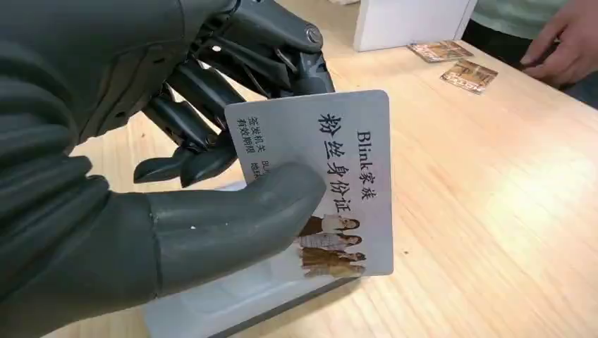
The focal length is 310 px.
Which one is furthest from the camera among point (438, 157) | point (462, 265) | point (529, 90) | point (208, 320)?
point (529, 90)

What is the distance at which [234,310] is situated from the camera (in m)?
0.143

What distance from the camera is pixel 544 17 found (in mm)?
458

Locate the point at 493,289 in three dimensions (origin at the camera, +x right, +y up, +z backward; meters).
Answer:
(0.119, -0.073, -0.185)

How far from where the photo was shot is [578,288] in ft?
0.624

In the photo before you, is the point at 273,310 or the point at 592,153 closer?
the point at 273,310

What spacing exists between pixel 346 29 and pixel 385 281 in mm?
419

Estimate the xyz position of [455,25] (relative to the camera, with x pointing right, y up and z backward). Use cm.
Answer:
(23.7, 22.0, -45.9)

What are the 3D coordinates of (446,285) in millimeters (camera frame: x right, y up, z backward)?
(90, -70, -185)

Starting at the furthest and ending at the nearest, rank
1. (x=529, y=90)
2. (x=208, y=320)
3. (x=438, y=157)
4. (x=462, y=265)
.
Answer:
(x=529, y=90)
(x=438, y=157)
(x=462, y=265)
(x=208, y=320)

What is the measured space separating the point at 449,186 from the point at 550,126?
176 millimetres

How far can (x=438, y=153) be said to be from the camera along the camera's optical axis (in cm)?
27.6

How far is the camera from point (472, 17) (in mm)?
502

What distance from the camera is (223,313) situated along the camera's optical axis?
0.141 metres

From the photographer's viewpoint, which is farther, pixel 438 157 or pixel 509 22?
pixel 509 22

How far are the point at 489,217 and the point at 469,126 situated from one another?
121 millimetres

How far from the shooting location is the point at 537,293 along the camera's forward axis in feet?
0.607

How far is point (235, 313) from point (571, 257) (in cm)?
22.5

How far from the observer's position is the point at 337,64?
1.282 ft

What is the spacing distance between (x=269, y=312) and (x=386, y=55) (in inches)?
14.75

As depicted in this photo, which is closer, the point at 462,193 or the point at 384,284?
the point at 384,284

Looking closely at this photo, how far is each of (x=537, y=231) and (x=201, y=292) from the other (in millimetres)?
233

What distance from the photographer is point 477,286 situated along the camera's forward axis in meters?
0.186
